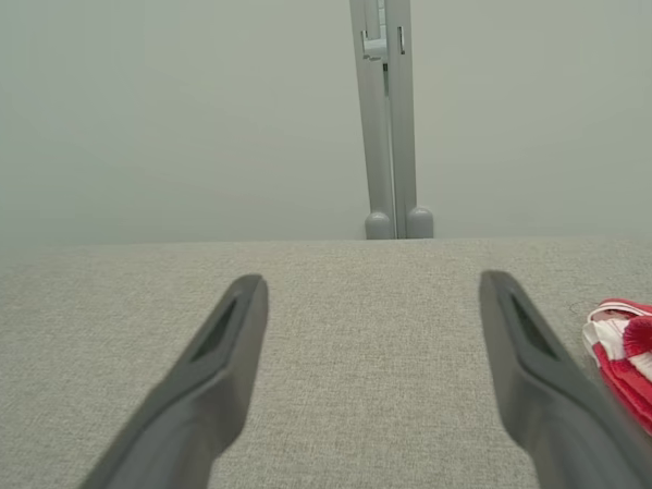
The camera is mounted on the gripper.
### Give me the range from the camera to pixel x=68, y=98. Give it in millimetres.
roughly 762 mm

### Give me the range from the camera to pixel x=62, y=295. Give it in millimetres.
roughly 431 mm

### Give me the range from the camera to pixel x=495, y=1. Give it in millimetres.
roughly 630 mm

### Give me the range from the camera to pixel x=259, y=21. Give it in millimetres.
roughly 677 mm

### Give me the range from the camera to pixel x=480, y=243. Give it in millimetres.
roughly 438 mm

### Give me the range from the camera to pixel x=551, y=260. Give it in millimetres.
roughly 396 mm

